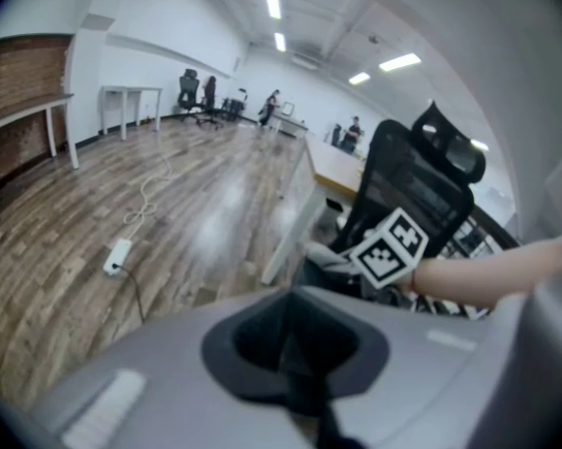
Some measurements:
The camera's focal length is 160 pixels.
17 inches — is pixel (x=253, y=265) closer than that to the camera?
nope

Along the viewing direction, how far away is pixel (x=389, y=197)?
~15.9 inches

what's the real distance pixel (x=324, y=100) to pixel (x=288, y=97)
~49.9 inches

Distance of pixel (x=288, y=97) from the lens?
~171.6 inches

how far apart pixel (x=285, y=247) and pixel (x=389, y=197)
~18.0 inches

